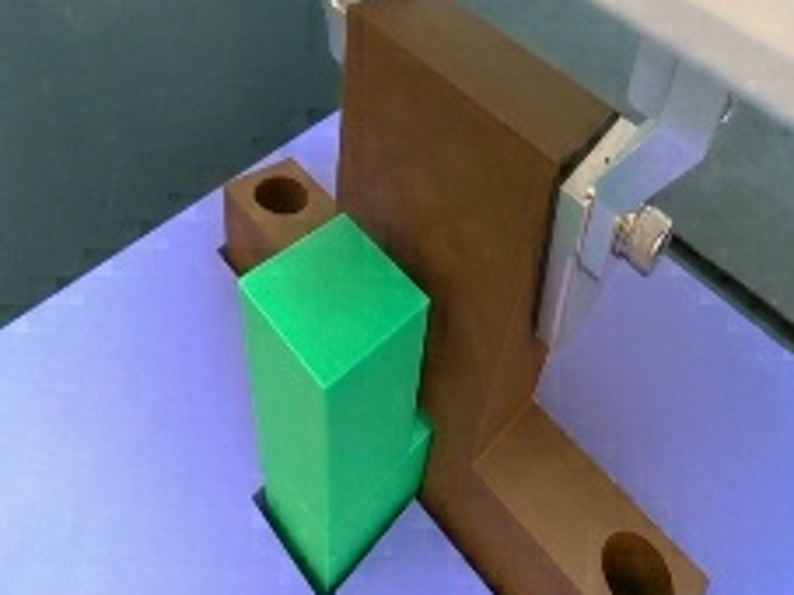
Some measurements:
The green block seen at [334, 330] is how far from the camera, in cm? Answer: About 11.1 centimeters.
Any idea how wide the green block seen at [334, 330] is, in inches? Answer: Close to 1.5 inches.
